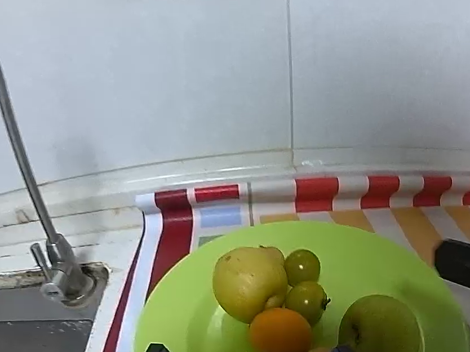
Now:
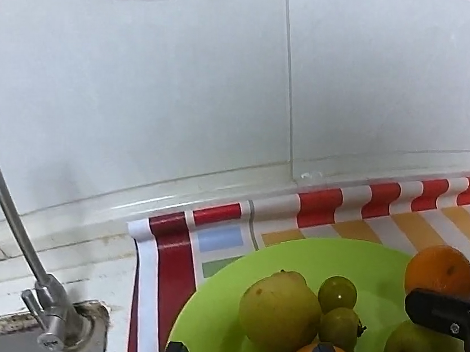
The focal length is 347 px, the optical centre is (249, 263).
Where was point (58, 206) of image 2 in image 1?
[78, 178]
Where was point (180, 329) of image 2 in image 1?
[161, 291]
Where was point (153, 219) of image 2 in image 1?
[158, 194]
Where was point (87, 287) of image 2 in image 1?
[95, 251]
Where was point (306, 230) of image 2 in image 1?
[302, 215]
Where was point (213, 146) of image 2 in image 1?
[218, 131]
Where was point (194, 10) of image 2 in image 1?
[201, 7]
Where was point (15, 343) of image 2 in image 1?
[25, 294]
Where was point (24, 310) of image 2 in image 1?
[36, 266]
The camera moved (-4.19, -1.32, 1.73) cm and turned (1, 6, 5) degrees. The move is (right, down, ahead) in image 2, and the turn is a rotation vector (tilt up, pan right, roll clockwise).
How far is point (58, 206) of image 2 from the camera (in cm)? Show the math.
In image 1: (78, 178)
Lens distortion: too large to triangulate
Depth by eye ≈ 29.0 cm
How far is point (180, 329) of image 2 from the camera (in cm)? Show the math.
In image 1: (161, 291)
Lens distortion: small
Corrected for the turn = (161, 291) rotated by (-1, -6, -5) degrees = (124, 308)
Parallax in x = 124 - 180 = -56 px
Pixels from centre = 124 - 249 = -125 px
Depth = (focal length * move right - pixels from centre * move ahead) / parallax = (347 * (-4.19) - (-125) * 1.73) / (-56) = (-1453.93 - (-216.25)) / (-56) = -1237.68 / (-56) = 22.1 cm
